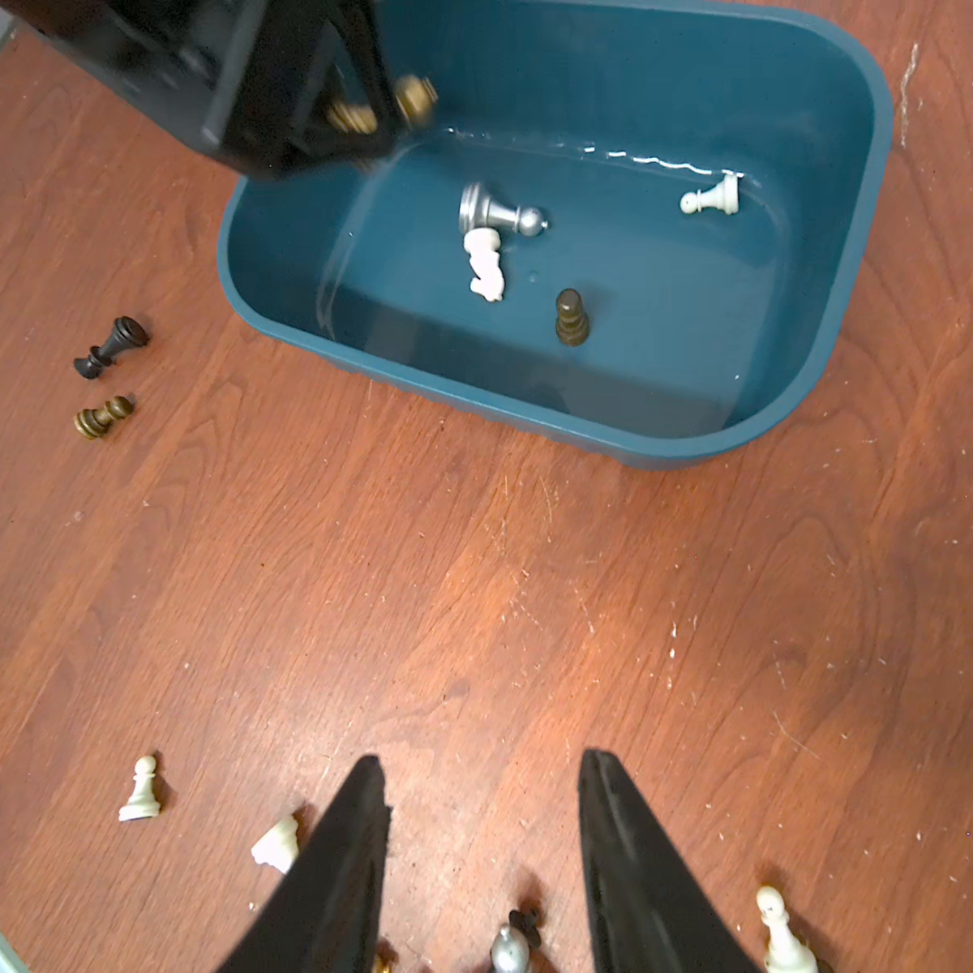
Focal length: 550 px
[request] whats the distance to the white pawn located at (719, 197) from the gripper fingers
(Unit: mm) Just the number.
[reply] 249
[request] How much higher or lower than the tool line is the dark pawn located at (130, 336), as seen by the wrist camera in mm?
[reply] up by 15
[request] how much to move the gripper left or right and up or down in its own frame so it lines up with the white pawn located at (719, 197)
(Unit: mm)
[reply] right by 100, then up by 84
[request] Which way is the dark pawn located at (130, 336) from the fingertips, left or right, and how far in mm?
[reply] left by 215
